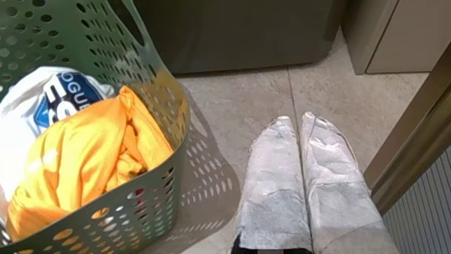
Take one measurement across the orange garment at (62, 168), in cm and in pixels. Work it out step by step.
True size ~ 22.4 cm
Opposite edges: (8, 198), (154, 118)
Apparent size = sqrt((154 - 8)**2 + (198 - 118)**2) = 166 px
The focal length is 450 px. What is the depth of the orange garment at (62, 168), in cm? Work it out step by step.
Depth = focal length * true size / apparent size = 450 * 22.4 / 166 = 60.7 cm
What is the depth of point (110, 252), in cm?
60.9
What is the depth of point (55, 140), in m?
0.613
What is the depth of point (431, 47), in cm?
86.0
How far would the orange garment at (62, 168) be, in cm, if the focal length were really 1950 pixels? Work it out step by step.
Depth = focal length * true size / apparent size = 1950 * 22.4 / 166 = 263.1 cm
